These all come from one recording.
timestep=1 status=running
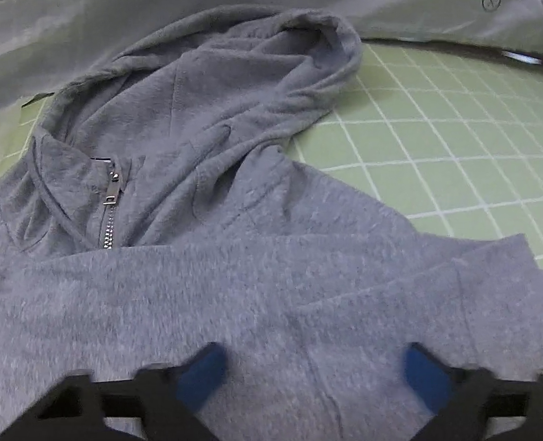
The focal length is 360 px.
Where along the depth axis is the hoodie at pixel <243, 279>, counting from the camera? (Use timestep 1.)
0.154 m

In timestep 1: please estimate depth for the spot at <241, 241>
0.164 m

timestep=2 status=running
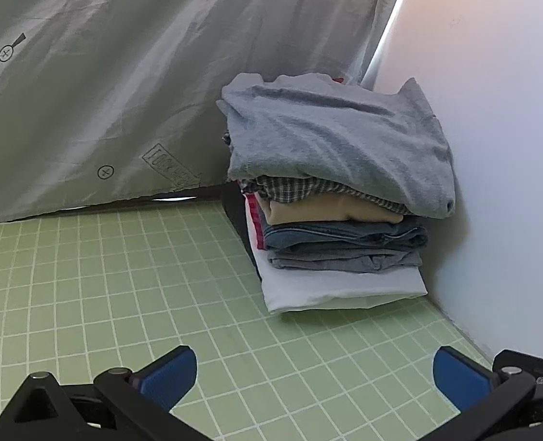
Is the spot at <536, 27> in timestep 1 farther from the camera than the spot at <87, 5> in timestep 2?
no

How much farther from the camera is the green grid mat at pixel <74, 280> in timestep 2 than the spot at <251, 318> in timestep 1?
0.296 m

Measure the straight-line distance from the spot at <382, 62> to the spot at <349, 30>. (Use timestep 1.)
0.083 m

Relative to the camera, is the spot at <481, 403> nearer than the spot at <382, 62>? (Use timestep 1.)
yes

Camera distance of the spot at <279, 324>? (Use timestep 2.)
0.439 m

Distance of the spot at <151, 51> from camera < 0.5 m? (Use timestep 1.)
yes

